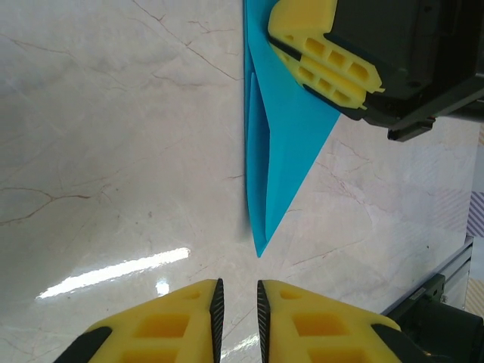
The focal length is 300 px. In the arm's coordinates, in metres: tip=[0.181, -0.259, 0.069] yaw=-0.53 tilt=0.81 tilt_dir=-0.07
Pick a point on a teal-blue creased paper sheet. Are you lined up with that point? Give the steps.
Teal-blue creased paper sheet: pixel (290, 124)
Going straight down, the gripper lands at: (156, 251)
Error right in the picture ≈ 0.084 m
Error up in the picture ≈ 0.058 m
Picture right, in the arm's axes = (cos(yaw), sin(yaw)) = (cos(-0.53), sin(-0.53)) = (0.863, -0.506)
Picture up, in the arm's axes = (-sin(yaw), cos(yaw)) = (0.506, 0.863)
Move = error right · picture right + error up · picture up = 0.084 · (0.863, -0.506) + 0.058 · (0.506, 0.863) = (0.102, 0.008) m
Target = tip + move = (0.181, -0.259) + (0.102, 0.008) = (0.283, -0.251) m
Distance to move = √(0.102² + 0.008²) = 0.102 m
Lined up (within 0.02 m)? 0.102 ≥ 0.02, so no
